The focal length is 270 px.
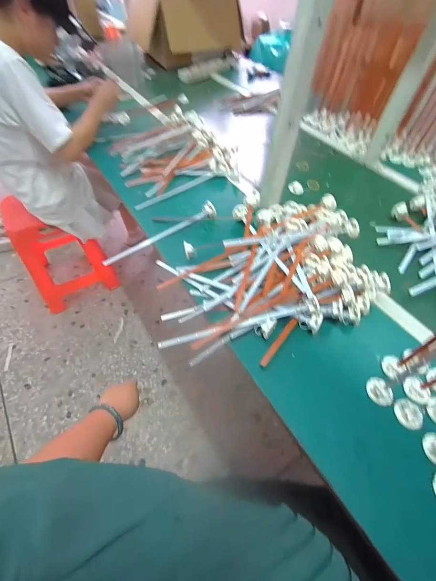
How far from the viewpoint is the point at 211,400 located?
43.65 inches

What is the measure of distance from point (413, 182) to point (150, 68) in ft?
4.193

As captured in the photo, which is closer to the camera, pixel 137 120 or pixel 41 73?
pixel 137 120

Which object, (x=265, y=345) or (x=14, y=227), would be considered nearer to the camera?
(x=265, y=345)

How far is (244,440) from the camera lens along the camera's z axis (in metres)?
0.996

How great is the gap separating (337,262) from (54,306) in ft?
4.301

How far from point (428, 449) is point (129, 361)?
1068mm

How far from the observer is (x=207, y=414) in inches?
42.52

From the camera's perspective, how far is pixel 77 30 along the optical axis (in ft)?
2.607

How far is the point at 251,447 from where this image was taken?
0.982 m

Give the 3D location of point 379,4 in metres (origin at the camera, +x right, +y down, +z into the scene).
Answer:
(0.856, -1.515, 1.431)

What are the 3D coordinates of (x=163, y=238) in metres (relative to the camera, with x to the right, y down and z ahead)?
(-0.127, -0.123, 0.636)

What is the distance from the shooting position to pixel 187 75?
121.2cm

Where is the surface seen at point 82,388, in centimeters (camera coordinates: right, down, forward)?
(-55.9, 40.4, 111.3)

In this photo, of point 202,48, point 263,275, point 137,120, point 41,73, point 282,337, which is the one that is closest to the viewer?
point 282,337

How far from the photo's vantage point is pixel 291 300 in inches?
20.17

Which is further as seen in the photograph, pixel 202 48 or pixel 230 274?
pixel 202 48

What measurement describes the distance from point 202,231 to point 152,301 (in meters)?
0.825

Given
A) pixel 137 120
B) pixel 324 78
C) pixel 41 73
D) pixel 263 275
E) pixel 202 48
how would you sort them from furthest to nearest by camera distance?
1. pixel 324 78
2. pixel 202 48
3. pixel 41 73
4. pixel 137 120
5. pixel 263 275

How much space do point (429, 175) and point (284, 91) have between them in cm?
58.8

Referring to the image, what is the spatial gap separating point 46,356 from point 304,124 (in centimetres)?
142.6

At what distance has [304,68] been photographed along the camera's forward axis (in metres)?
0.463

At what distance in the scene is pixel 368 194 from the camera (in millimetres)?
774
